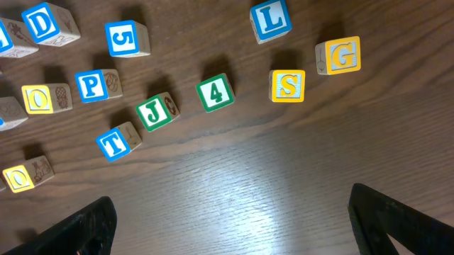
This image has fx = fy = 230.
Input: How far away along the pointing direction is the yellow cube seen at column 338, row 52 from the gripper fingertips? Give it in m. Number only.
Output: 0.143
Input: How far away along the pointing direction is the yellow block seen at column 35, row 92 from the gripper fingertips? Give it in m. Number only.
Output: 0.156
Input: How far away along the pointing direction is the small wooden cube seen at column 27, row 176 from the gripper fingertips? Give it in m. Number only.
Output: 0.139
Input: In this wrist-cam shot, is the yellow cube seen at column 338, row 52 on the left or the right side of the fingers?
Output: right
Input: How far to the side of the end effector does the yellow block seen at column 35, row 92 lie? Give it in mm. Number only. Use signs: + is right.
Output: -197
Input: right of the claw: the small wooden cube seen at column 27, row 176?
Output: no
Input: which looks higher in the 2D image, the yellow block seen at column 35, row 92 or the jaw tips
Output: the yellow block seen at column 35, row 92
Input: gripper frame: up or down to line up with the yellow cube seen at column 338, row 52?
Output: up
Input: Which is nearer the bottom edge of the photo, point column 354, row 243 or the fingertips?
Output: point column 354, row 243
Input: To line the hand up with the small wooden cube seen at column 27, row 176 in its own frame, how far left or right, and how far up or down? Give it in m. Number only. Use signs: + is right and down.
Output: [-0.226, 0.088]
